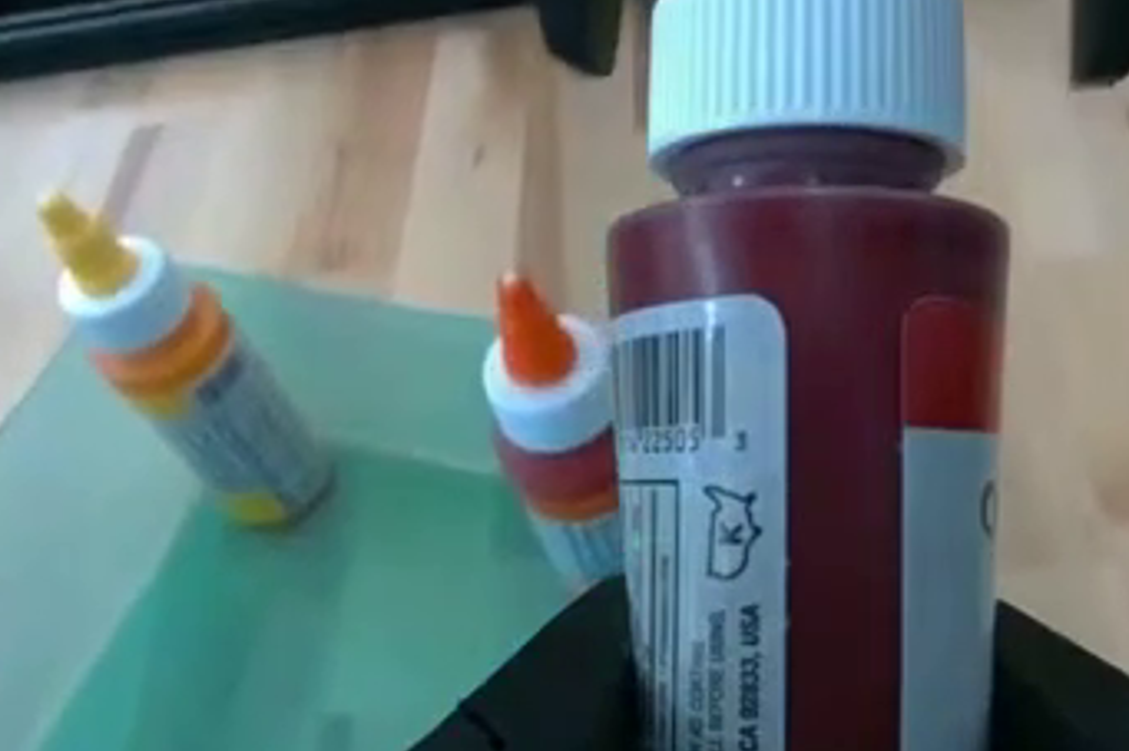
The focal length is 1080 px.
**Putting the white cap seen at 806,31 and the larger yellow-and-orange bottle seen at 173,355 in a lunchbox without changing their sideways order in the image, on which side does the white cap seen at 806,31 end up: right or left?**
right

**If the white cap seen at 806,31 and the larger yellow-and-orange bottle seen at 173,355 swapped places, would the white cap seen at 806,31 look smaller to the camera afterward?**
yes

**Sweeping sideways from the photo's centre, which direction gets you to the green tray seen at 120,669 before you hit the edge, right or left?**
left

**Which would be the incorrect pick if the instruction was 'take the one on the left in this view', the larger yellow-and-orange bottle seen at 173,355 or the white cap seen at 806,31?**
the white cap

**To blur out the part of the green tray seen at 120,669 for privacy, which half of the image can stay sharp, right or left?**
right

